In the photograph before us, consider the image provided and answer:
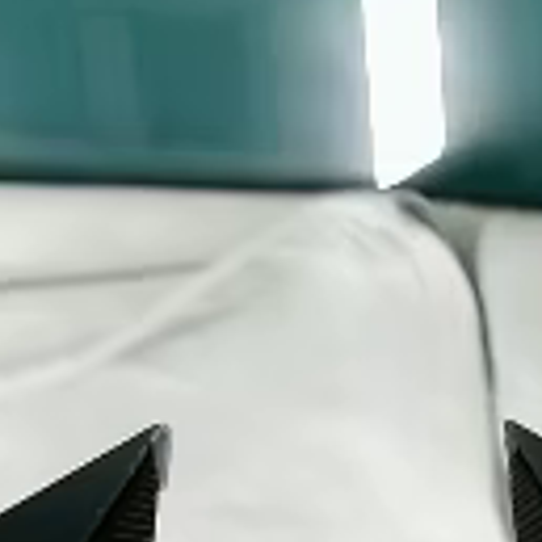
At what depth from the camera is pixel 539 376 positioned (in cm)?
24.5

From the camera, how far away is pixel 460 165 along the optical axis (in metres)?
0.246

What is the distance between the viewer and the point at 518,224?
0.238 metres

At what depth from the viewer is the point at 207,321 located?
284 mm

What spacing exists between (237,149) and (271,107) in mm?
17

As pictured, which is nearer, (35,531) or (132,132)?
(35,531)

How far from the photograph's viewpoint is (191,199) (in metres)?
0.276

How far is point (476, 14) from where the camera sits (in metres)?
0.234

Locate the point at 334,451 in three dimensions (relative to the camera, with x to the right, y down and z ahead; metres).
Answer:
(0.018, 0.053, 0.280)

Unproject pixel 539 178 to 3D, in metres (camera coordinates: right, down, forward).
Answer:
(0.066, -0.023, 0.238)

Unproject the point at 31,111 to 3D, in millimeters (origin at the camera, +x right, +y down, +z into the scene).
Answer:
(-73, -49, 299)

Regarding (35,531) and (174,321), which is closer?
(35,531)

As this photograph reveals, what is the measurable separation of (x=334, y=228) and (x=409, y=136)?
0.032 meters

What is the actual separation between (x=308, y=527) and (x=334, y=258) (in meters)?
0.087

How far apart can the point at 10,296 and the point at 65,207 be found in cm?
3.8

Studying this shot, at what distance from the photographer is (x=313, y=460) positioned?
0.931ft

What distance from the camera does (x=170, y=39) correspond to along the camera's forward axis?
10.71 inches

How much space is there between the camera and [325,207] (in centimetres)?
26.0

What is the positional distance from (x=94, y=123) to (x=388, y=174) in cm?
9.3
